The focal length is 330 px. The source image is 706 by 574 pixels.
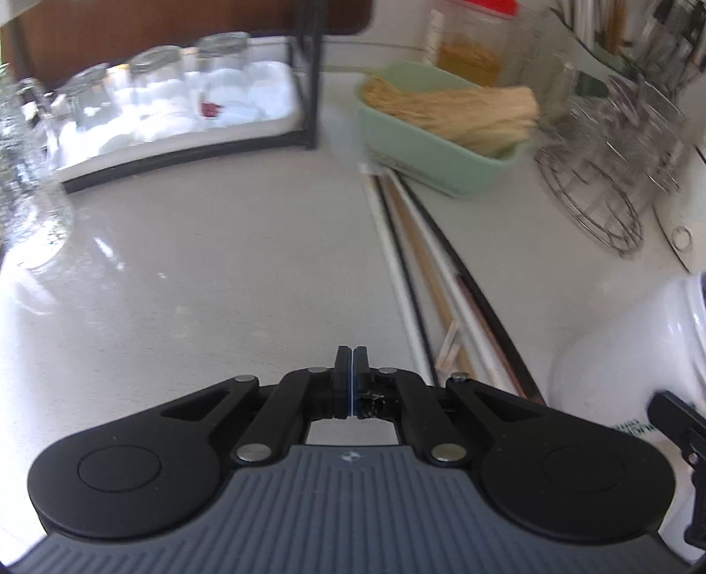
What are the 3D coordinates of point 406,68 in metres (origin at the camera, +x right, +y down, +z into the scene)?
(0.052, -0.202, 0.271)

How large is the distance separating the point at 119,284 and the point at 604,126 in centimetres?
45.0

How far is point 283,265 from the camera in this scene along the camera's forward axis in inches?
8.33

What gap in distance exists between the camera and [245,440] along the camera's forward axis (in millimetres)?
63

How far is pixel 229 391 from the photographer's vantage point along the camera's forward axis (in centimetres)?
8.3

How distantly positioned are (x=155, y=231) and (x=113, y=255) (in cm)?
3.9

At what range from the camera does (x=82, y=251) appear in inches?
7.68

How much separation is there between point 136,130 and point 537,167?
0.42 meters

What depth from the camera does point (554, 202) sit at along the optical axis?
0.29 m

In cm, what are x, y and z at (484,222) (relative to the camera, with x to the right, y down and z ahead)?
(10.9, -4.6, 25.7)

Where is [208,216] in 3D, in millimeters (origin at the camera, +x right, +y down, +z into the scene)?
(-105, -45, 225)

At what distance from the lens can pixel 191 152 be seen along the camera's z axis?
24.3 cm

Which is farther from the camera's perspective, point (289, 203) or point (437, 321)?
point (289, 203)

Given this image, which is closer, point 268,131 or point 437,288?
point 437,288

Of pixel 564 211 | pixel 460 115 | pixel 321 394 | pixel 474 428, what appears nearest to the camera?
pixel 474 428

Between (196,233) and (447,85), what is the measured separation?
0.27m

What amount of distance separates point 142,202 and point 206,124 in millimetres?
90

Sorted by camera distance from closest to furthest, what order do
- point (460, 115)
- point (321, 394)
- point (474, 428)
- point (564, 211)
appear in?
point (474, 428), point (321, 394), point (460, 115), point (564, 211)

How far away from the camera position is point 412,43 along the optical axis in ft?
1.14

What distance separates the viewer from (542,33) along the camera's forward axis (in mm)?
254

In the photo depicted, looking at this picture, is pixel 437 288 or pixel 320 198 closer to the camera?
pixel 437 288

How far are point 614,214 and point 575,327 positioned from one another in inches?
7.68

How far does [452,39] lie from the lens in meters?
0.28
